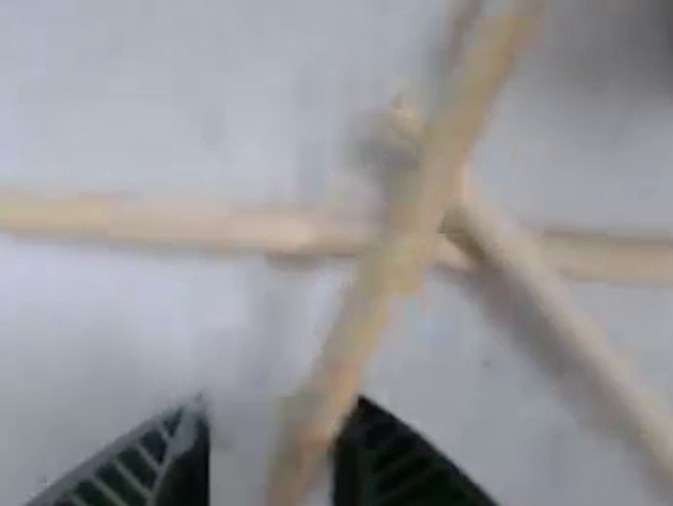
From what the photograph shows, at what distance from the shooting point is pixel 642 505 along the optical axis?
13.8 centimetres

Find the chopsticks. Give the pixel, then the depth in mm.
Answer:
(207, 222), 121 mm

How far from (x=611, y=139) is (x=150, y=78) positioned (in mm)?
61

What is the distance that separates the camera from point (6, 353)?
5.02 inches

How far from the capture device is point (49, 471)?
133mm

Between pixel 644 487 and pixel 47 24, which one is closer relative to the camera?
pixel 47 24

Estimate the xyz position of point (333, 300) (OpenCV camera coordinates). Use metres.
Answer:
(0.000, 0.007, 0.126)

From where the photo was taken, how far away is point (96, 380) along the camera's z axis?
12.9cm

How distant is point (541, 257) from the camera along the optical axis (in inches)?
4.84

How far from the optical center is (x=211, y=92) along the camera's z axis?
116 mm

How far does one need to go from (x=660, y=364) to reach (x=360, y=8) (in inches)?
2.56

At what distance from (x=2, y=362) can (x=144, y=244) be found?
0.03 meters

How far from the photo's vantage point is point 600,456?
13.5cm

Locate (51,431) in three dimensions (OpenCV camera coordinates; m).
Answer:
(-0.043, 0.027, 0.131)

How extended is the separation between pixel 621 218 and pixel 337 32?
46 mm

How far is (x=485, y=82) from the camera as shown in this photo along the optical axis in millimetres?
117
